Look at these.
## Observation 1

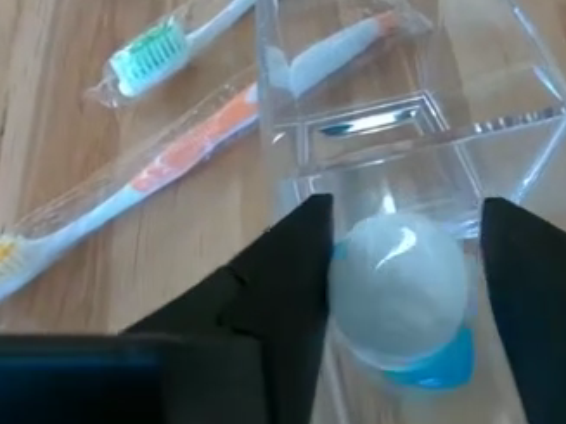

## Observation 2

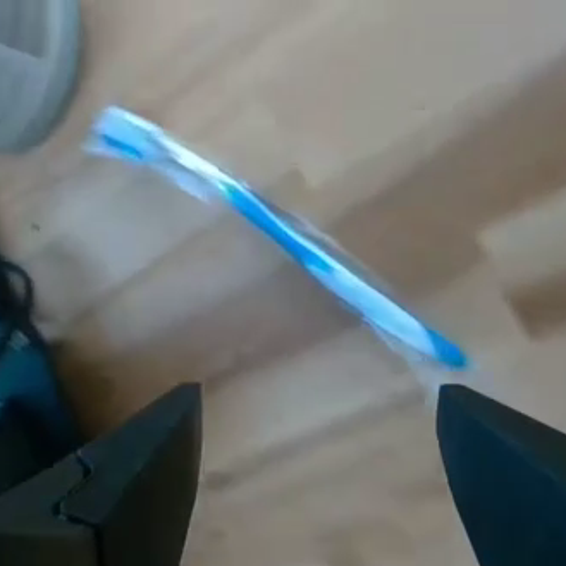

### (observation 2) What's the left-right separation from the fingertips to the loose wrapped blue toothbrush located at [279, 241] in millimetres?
4 millimetres to the left.

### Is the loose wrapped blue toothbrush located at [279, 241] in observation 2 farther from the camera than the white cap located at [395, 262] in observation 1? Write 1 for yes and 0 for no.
1

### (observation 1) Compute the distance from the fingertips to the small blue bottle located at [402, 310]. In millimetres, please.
27 millimetres.

